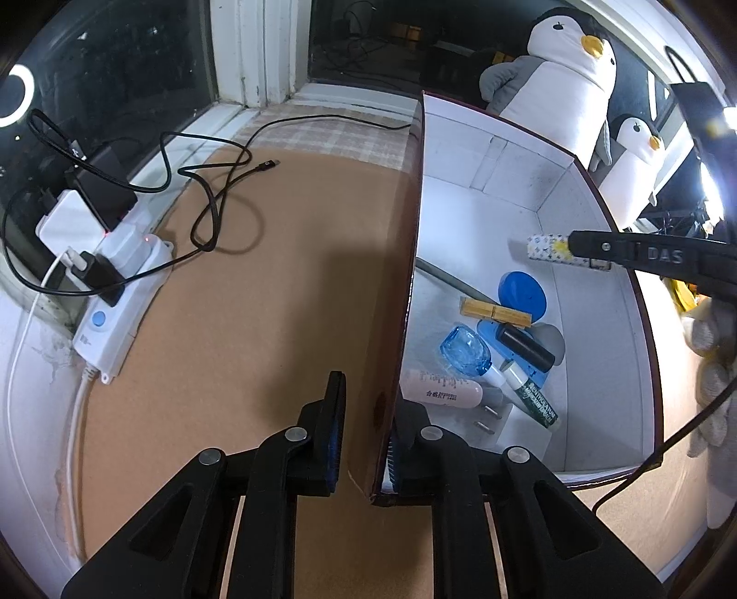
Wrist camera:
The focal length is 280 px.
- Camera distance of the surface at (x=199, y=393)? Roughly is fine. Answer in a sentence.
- Measured from the camera, the surface at (x=199, y=393) is 6 inches away.
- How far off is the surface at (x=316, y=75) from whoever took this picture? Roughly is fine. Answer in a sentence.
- The surface at (x=316, y=75) appears at a camera distance of 14 inches.
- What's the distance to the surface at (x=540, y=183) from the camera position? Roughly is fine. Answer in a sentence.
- Looking through the camera, the surface at (x=540, y=183) is about 10 inches away.
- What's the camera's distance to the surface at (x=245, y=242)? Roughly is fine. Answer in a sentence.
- From the lens, the surface at (x=245, y=242) is about 9 inches away.
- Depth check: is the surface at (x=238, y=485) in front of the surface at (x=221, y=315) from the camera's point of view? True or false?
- true
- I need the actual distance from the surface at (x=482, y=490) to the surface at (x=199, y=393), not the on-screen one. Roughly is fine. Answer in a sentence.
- As the crow flies, the surface at (x=482, y=490) to the surface at (x=199, y=393) is 7 inches.
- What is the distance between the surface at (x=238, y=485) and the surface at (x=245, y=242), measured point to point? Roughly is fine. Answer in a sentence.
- A straight line from the surface at (x=238, y=485) to the surface at (x=245, y=242) would be 8 inches long.
